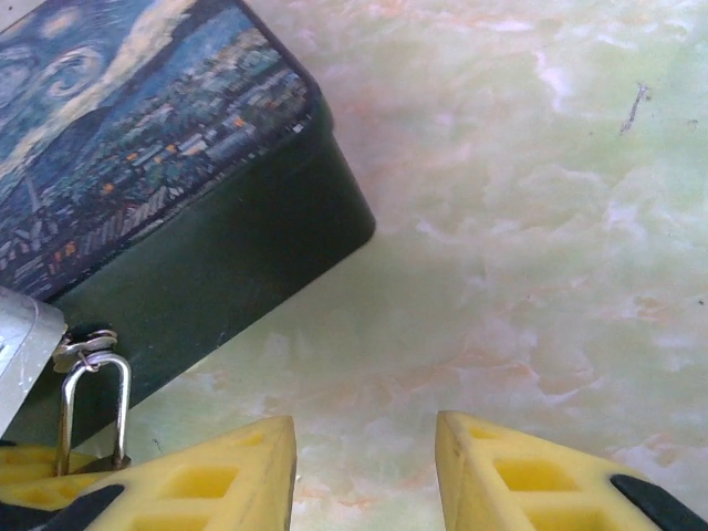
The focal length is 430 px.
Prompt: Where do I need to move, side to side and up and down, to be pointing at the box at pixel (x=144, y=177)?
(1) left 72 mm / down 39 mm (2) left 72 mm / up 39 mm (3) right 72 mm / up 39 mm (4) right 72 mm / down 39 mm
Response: (2)

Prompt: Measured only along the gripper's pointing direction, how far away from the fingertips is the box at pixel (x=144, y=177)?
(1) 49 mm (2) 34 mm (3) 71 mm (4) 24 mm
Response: (3)

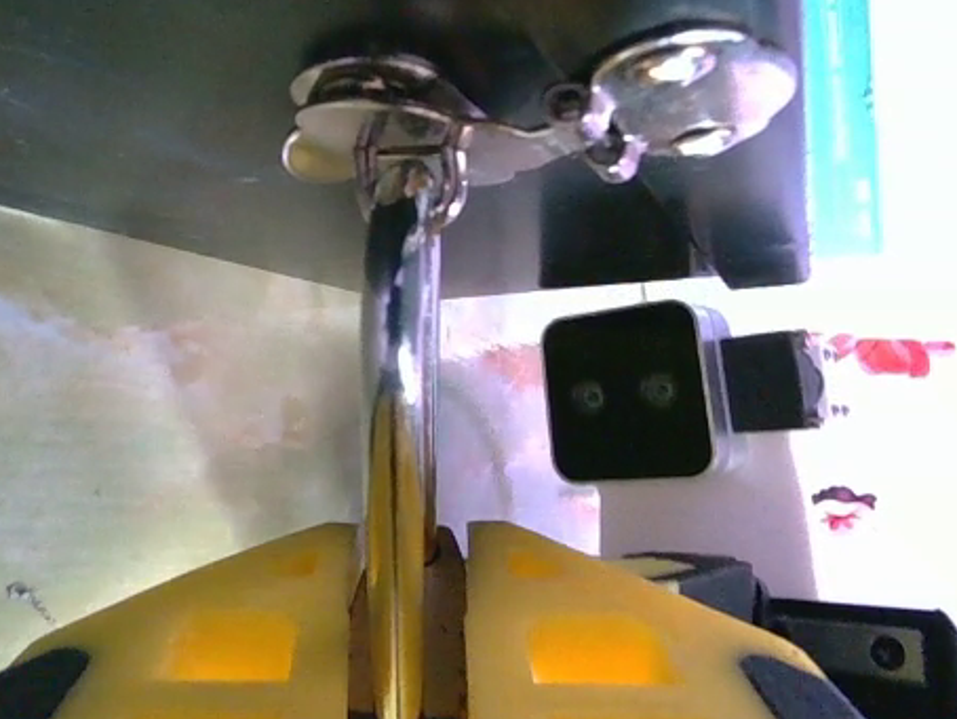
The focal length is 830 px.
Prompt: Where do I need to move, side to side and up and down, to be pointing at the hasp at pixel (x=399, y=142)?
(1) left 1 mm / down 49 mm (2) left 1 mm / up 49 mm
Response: (2)

